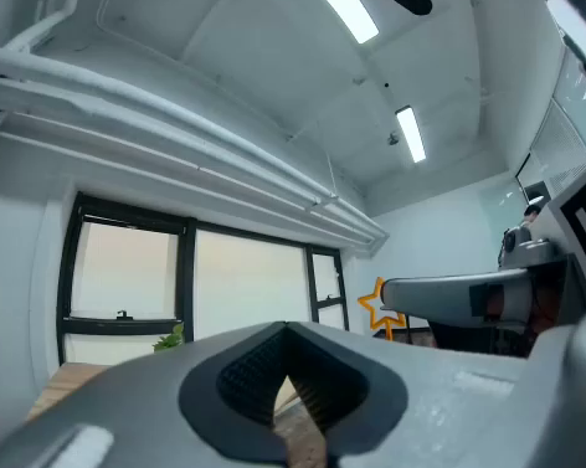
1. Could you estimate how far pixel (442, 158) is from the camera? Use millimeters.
2905 millimeters
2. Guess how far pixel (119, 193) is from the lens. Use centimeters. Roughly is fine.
93 centimeters
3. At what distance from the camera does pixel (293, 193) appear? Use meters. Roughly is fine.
1.61 meters
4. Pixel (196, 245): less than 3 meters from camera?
yes
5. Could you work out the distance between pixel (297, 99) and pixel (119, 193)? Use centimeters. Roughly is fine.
200 centimeters
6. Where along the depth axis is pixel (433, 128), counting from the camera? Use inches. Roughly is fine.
93 inches
